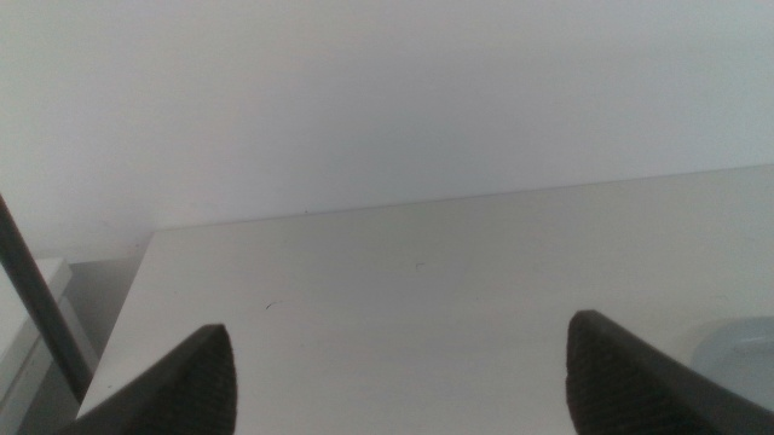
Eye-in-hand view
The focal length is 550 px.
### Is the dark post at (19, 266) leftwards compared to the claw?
yep

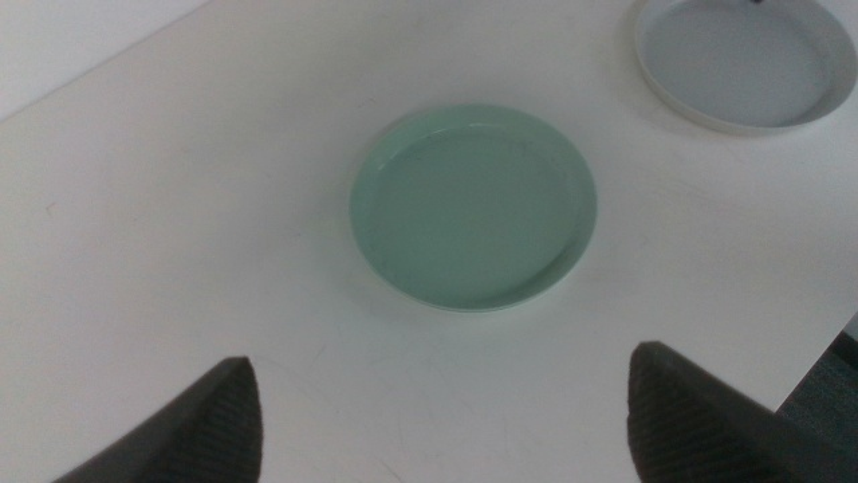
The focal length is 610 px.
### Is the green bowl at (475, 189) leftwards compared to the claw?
nope

